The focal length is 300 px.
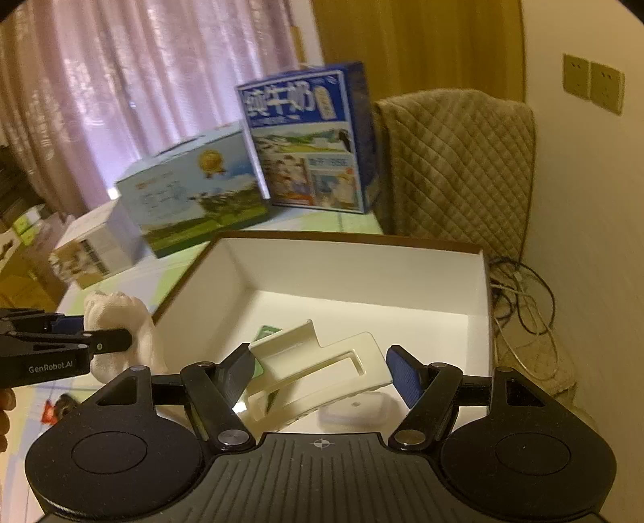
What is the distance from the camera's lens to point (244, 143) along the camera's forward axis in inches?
19.40

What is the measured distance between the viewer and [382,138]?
55.8 cm

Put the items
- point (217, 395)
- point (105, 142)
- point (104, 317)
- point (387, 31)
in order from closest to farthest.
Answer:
point (217, 395), point (104, 317), point (387, 31), point (105, 142)

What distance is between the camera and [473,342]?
299mm

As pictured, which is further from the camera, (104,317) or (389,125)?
(389,125)

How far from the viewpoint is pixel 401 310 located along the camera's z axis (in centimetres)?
39.1

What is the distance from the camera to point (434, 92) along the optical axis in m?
0.516

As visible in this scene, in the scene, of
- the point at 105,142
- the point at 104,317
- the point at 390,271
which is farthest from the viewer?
the point at 105,142

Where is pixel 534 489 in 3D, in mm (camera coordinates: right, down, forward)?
(40, 39, 35)

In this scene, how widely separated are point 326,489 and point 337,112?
500 millimetres

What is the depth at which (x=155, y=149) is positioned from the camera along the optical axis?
1.277m

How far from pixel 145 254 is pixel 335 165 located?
0.481 m

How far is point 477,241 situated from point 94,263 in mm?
967

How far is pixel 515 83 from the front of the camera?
20.08 inches

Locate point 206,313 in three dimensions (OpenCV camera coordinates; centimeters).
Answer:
(-15.6, 4.7, 39.1)

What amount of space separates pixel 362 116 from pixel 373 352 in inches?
17.68

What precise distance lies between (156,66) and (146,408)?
1.579 metres

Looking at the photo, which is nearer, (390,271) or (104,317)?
(104,317)

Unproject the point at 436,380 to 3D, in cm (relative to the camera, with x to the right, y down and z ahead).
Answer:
(3.5, 3.1, 8.3)

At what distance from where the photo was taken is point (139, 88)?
3.420 feet

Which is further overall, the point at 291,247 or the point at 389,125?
the point at 389,125

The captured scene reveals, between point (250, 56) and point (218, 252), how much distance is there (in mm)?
1184

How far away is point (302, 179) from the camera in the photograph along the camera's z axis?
568mm
